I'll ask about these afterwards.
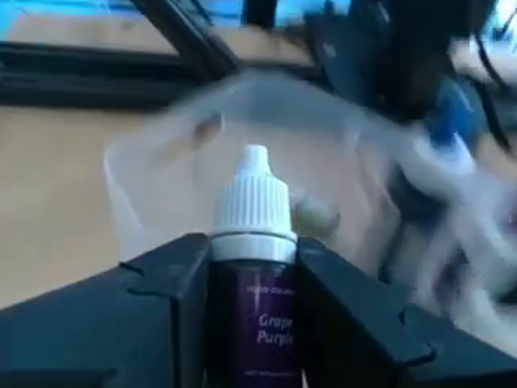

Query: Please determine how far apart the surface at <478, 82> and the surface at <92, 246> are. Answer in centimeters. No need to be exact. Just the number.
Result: 35
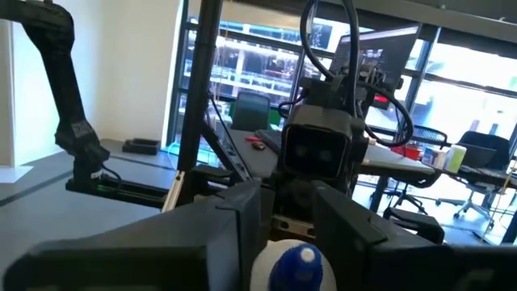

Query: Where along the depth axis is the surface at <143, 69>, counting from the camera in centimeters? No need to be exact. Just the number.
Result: 344
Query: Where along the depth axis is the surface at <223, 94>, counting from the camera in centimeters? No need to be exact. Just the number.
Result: 379
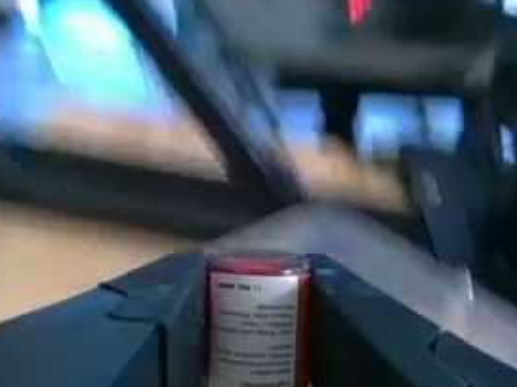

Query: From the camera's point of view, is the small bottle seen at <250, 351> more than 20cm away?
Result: nope
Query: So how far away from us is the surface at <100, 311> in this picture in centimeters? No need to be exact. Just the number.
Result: 7
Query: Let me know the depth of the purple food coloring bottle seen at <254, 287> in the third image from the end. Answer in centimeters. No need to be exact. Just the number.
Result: 9
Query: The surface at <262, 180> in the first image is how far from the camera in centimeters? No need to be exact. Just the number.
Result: 11
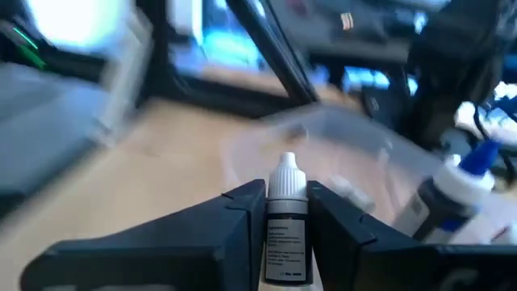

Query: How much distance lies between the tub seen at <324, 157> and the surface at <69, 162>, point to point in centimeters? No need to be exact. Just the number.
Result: 27
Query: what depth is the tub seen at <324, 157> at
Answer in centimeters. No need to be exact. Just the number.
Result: 31
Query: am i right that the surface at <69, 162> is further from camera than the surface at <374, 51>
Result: nope
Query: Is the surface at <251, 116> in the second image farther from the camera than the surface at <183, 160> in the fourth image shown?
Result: yep
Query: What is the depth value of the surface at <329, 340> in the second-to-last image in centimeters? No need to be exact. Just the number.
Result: 9
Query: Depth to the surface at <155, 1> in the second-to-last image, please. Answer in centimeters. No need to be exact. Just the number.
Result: 34
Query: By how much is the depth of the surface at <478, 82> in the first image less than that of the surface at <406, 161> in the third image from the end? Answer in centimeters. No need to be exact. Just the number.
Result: 67
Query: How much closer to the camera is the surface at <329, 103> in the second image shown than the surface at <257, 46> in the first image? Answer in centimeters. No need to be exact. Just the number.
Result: 24
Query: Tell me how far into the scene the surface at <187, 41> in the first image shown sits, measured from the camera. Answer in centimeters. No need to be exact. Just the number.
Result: 38
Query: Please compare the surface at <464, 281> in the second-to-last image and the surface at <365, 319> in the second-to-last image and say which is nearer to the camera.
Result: surface at <365, 319> in the second-to-last image
